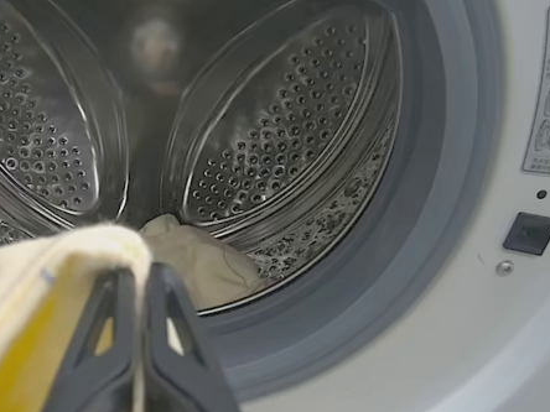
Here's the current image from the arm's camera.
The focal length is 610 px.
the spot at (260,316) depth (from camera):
405 millimetres
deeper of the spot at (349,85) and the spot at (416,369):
The spot at (349,85)
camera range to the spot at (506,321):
370 millimetres
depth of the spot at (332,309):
363 millimetres
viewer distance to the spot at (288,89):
666 millimetres
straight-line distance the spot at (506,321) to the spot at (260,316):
139 millimetres
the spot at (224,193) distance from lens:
698 millimetres
